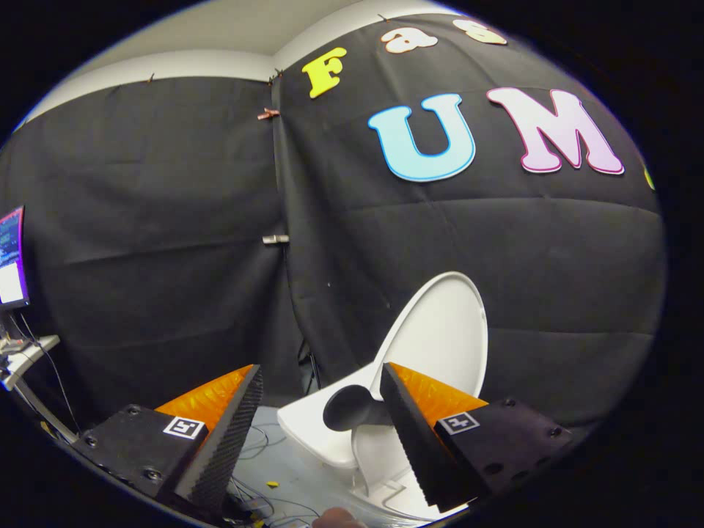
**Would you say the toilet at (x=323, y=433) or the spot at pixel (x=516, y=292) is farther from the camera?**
The spot at pixel (x=516, y=292)

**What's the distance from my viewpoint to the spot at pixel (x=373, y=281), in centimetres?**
Roughly 84.8 centimetres

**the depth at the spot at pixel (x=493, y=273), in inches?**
Roughly 22.3 inches

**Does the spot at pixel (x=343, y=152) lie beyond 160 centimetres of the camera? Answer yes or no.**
No

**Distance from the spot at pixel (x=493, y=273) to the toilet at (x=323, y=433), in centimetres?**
Roughly 57.1 centimetres

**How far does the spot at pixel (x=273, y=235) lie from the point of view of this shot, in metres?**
Roughly 0.931 metres

